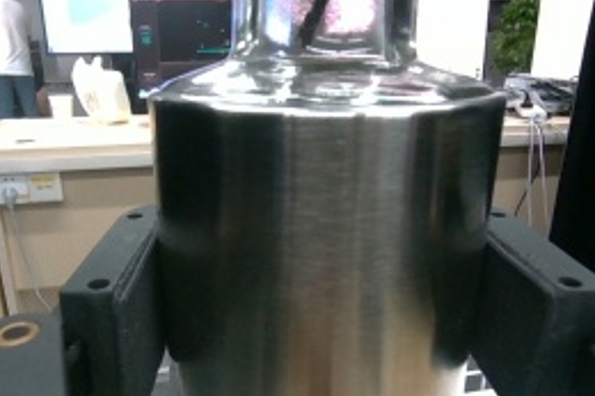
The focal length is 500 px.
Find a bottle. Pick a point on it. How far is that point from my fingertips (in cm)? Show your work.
Where the fingertips would meet: pixel (314, 232), depth ≈ 11.4 cm
Bottle: pixel (328, 140), depth ≈ 6.1 cm
Forward = object depth - fingertip depth = 6.1 - 11.4 = -5.3 cm
Right of the fingertips ≈ -0.3 cm
Down from the fingertips ≈ -1.5 cm
Distance = √(forward² + right² + down²) = √((-5.3)² + (-0.3)² + (-1.5)²) = 5.5 cm
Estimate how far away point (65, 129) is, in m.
1.531
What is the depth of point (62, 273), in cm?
139.1
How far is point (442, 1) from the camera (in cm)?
164.6
